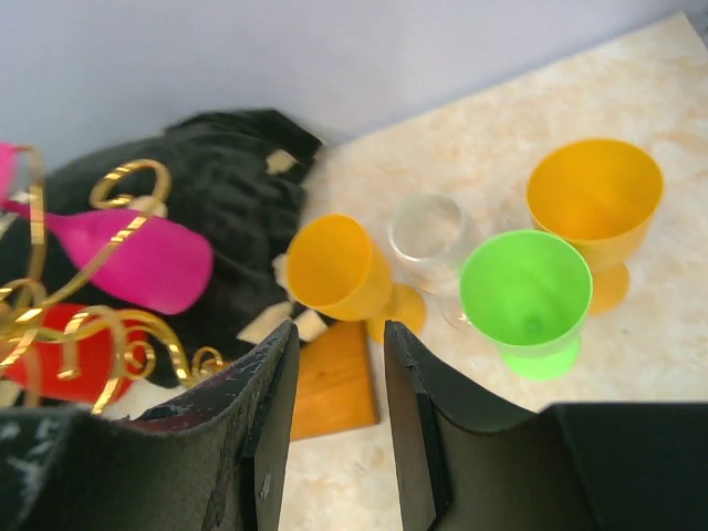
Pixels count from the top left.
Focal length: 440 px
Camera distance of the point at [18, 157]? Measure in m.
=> About 0.279 m from the camera.
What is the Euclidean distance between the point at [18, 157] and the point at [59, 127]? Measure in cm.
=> Looks like 38.6 cm.
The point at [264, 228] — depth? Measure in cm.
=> Somewhere near 54.8 cm.
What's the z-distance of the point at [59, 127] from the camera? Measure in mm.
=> The point at [59, 127] sits about 593 mm away.
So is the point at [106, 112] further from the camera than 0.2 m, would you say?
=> yes
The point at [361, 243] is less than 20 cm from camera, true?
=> no
